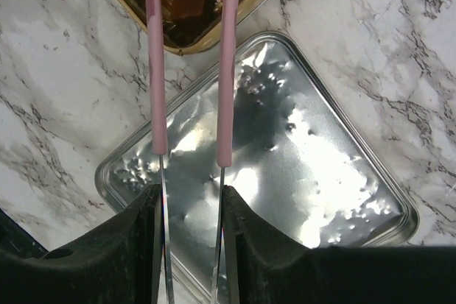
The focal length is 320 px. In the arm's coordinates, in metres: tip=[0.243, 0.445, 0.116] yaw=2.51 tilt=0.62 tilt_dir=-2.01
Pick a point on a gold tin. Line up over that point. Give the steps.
Gold tin: pixel (205, 38)
Where the gripper would land: (215, 142)
Error right in the image ≈ 0.002 m
Error up in the image ≈ 0.071 m
Image right, in the arm's axes = (cos(yaw), sin(yaw)) = (cos(2.51), sin(2.51)) = (-0.807, 0.590)
Image up, in the arm's axes = (-sin(yaw), cos(yaw)) = (-0.590, -0.807)
Move = error right × image right + error up × image up = 0.002 × (-0.807, 0.590) + 0.071 × (-0.590, -0.807) = (-0.044, -0.056) m
New position = tip + move = (0.243, 0.445) + (-0.044, -0.056) = (0.199, 0.389) m
Distance to move = √((-0.044)² + (-0.056)²) = 0.071 m
Lined up to begin with (within 0.02 m)? 0.071 ≥ 0.02, so no
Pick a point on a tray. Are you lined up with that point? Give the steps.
Tray: pixel (307, 174)
Where the gripper would land: (215, 142)
Error right in the image ≈ 0.069 m
Error up in the image ≈ -0.024 m
Image right, in the arm's axes = (cos(yaw), sin(yaw)) = (cos(2.51), sin(2.51)) = (-0.807, 0.590)
Image up, in the arm's axes = (-sin(yaw), cos(yaw)) = (-0.590, -0.807)
Move = error right × image right + error up × image up = 0.069 × (-0.807, 0.590) + (-0.024) × (-0.590, -0.807) = (-0.042, 0.060) m
New position = tip + move = (0.243, 0.445) + (-0.042, 0.060) = (0.201, 0.505) m
Distance to move = √((-0.042)² + 0.060²) = 0.073 m
Lined up (within 0.02 m)? 0.073 ≥ 0.02, so no
